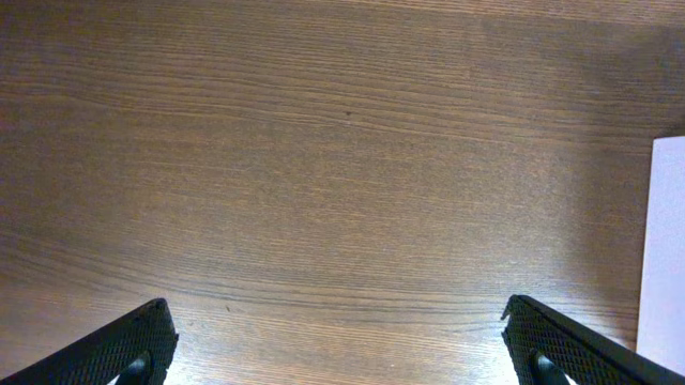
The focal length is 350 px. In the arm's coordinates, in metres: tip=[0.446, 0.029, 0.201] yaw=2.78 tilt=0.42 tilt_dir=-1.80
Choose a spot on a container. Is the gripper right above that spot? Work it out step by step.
Container: at (667, 246)
Going straight down, the gripper lands at: (356, 222)
Gap right in the image ≈ 0.264 m
Gap up in the image ≈ -0.017 m
Image right, in the arm's axes = (cos(yaw), sin(yaw)) = (cos(2.78), sin(2.78)) = (-0.935, 0.354)
Image up, in the arm's axes = (-sin(yaw), cos(yaw)) = (-0.354, -0.935)
Move = gap right * image right + gap up * image up = 0.264 * (-0.935, 0.354) + (-0.017) * (-0.354, -0.935) = (-0.241, 0.109) m
Goal = tip + move = (0.446, 0.029) + (-0.241, 0.109) = (0.205, 0.138) m
Length of the move = sqrt((-0.241)^2 + 0.109^2) = 0.265 m
Lined up (within 0.02 m)? 0.265 >= 0.02, so no
